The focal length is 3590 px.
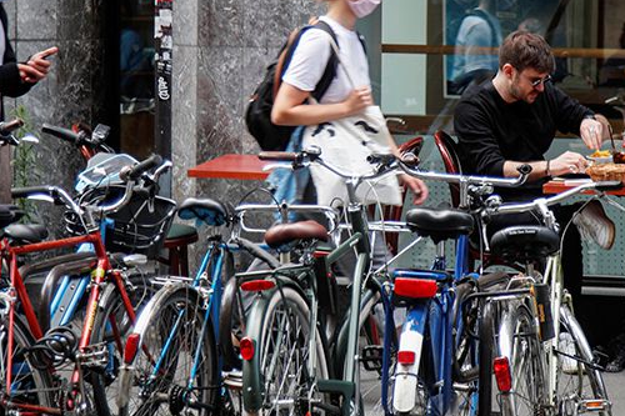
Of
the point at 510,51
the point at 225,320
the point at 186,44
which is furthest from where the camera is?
the point at 186,44

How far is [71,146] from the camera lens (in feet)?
67.9

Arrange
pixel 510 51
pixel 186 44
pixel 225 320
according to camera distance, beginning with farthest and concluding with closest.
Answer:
1. pixel 186 44
2. pixel 510 51
3. pixel 225 320

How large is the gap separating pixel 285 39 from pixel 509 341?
6.79 m

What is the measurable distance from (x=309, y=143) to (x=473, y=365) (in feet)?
5.77

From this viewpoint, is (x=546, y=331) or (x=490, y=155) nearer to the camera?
(x=546, y=331)

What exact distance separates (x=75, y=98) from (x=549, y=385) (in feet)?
26.4

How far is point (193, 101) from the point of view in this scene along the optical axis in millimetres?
19698

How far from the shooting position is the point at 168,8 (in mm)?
20287

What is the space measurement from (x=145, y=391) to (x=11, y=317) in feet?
1.97

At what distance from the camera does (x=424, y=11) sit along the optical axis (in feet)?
64.9

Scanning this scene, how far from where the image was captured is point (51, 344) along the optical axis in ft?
44.7

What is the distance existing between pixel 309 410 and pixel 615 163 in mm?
3745

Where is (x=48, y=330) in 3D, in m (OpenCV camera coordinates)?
(-1.03, 0.48, 13.99)

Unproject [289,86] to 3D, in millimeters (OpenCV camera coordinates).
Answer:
(-95, -500, 14796)

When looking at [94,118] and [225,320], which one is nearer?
[225,320]

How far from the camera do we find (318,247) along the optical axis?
45.8ft

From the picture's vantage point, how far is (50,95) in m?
20.8

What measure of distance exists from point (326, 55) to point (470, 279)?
1.88m

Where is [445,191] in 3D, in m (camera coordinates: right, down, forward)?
(0.73, -0.09, 19.79)

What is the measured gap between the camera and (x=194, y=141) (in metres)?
19.7

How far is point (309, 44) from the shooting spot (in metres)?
14.8
